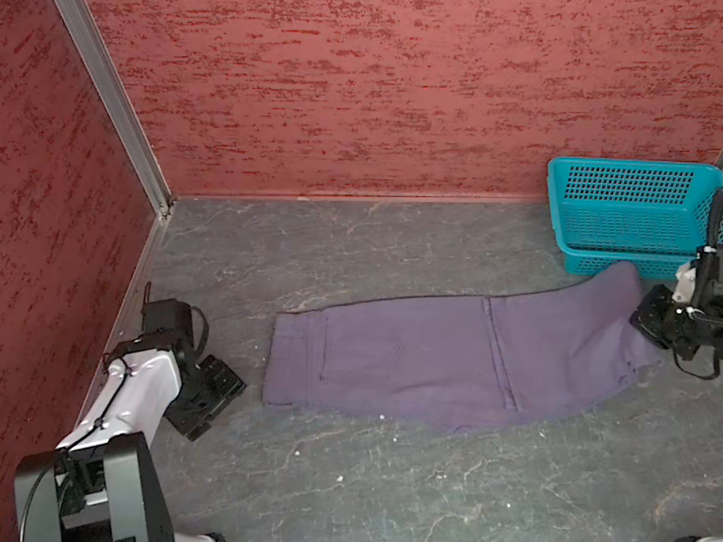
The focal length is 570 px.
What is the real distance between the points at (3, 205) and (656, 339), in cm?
93.4
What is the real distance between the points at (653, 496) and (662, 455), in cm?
7.2
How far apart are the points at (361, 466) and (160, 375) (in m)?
0.390
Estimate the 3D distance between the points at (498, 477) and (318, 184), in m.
0.707
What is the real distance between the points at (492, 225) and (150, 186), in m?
0.733
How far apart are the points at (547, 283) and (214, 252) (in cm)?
66.6
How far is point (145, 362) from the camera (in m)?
0.601
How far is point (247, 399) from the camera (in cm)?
96.1
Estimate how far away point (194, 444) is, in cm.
89.8
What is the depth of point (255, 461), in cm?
88.0
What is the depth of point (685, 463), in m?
0.888
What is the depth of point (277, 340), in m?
0.984
